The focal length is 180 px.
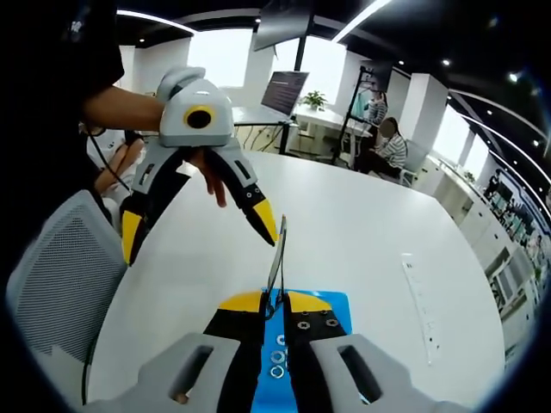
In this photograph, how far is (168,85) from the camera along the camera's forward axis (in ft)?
0.409

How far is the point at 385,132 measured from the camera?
1.682m

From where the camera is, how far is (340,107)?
11.133 feet

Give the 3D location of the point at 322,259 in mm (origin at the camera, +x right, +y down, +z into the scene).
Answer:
(90, 95, 339)

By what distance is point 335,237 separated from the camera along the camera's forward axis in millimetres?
391

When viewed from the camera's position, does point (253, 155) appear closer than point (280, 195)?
No

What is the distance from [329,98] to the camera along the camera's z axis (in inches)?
131.67

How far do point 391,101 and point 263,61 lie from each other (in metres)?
2.949

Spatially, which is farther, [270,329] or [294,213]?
[294,213]

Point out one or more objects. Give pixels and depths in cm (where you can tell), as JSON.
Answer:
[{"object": "white power strip", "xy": [418, 302], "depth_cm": 26.7}, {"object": "blue container", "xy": [331, 300]}]

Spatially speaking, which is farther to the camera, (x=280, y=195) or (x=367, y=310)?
(x=280, y=195)

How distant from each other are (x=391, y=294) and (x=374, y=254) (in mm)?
108

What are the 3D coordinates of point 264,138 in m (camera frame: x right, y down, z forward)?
(-0.209, -1.308, 3.093)

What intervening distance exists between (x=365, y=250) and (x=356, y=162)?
6.650 ft

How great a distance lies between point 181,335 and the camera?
0.183 metres

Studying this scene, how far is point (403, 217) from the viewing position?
517 millimetres

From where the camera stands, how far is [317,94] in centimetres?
248.7

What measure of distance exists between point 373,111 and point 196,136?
2.026 m
